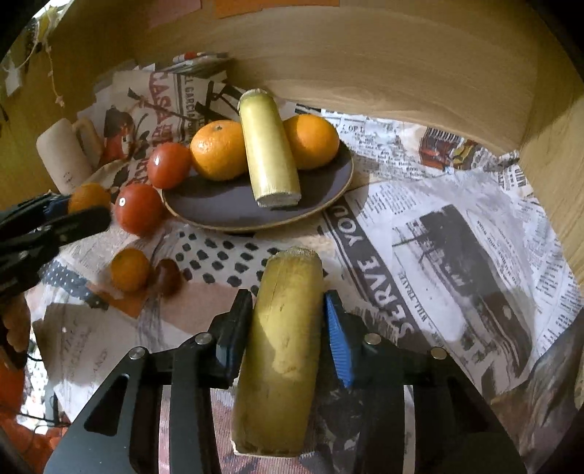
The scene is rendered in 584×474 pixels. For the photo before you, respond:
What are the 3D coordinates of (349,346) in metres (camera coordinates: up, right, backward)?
(-0.038, 0.023, -0.073)

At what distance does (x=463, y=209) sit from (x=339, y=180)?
0.140m

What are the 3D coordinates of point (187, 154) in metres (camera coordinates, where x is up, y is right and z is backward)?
(0.081, -0.092, -0.186)

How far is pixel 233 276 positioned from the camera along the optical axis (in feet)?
0.499

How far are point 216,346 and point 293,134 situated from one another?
0.580 ft

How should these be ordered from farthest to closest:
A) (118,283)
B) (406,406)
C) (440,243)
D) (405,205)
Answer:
(405,205), (440,243), (118,283), (406,406)

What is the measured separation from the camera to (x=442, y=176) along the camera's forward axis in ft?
0.749

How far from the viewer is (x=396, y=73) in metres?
0.224

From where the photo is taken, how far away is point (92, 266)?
0.157m

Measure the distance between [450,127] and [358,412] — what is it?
1.219 feet

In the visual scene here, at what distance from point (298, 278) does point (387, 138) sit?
29.5cm

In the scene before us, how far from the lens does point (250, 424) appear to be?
68 mm

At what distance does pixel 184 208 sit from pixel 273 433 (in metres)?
0.177

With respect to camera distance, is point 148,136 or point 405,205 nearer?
point 405,205

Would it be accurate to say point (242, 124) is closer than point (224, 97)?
Yes

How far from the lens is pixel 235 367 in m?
0.071

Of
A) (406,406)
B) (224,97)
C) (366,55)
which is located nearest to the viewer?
(406,406)

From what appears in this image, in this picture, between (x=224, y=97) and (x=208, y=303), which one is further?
(x=224, y=97)

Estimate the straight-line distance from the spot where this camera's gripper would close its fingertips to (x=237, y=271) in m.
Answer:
0.046

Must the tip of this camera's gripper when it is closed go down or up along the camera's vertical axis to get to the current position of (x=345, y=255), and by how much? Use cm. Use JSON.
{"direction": "up", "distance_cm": 2.6}

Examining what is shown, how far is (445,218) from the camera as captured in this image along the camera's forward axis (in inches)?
6.91

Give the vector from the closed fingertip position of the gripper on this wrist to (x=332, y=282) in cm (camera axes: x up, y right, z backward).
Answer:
(0.9, 3.0, -1.7)

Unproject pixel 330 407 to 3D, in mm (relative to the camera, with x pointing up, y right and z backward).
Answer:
(-86, 23, -92)

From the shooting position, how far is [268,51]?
0.867 ft

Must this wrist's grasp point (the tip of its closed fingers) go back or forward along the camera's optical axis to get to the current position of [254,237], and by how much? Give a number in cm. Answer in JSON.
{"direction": "forward", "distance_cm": 4.6}

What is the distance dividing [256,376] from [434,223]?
0.189 metres

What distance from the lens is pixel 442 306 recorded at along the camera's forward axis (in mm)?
126
